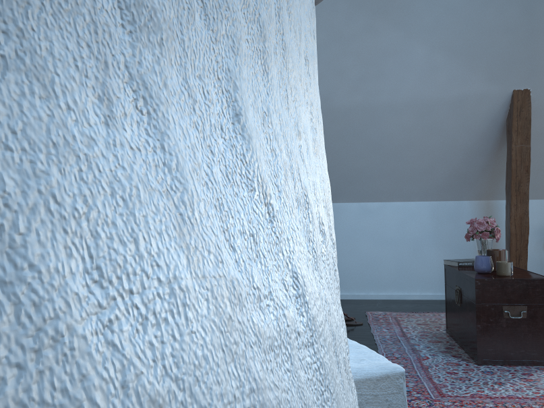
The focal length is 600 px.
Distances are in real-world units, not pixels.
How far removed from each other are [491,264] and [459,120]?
1945mm

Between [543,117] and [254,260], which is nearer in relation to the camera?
[254,260]

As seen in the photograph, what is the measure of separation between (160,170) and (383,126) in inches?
208

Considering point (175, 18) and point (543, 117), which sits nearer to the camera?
point (175, 18)

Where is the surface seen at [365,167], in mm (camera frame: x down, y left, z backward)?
(-345, -883, -5663)

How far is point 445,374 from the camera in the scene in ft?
10.7

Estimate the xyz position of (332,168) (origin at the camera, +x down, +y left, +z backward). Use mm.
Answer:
(-334, -575, -5695)

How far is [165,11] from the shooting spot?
0.80ft

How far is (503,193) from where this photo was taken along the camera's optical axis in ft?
18.9

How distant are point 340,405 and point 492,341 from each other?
3.41 meters

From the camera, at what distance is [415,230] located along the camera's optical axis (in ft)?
19.3

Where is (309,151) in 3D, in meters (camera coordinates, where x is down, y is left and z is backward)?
(-0.04, -0.03, -0.46)

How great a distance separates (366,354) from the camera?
106 cm

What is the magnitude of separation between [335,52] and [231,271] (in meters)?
4.88

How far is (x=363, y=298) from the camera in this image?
5928 millimetres

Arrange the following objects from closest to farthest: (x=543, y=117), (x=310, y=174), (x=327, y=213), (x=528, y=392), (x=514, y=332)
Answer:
(x=310, y=174) → (x=327, y=213) → (x=528, y=392) → (x=514, y=332) → (x=543, y=117)

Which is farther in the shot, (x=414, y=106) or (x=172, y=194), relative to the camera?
(x=414, y=106)

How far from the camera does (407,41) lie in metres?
4.82

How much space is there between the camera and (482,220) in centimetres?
412

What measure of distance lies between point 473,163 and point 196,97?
5.64 meters

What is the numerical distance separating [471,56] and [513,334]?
2422 millimetres

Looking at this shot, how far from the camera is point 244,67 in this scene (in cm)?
33

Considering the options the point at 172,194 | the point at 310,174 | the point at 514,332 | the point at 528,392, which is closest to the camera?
the point at 172,194
